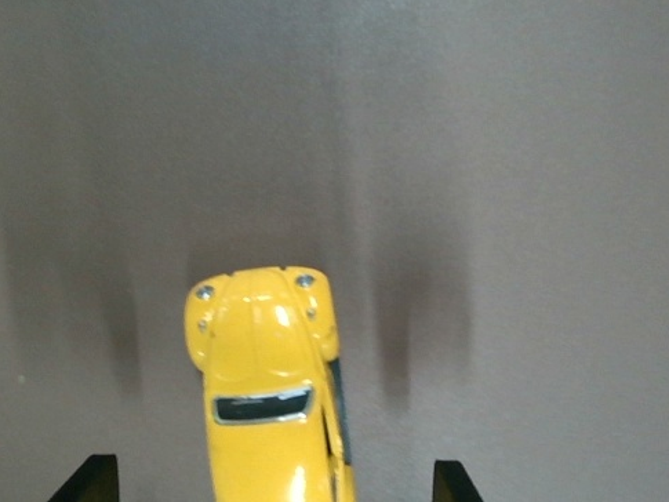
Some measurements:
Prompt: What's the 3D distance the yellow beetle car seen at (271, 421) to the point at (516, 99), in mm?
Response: 125 millimeters

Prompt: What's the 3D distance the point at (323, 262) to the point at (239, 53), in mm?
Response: 73 millimeters

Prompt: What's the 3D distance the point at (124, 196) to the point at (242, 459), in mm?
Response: 94 millimeters

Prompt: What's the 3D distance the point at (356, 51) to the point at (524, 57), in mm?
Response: 53 millimeters

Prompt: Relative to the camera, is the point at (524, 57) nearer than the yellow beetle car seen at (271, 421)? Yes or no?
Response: No

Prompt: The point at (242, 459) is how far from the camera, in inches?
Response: 5.9 inches, roughly.

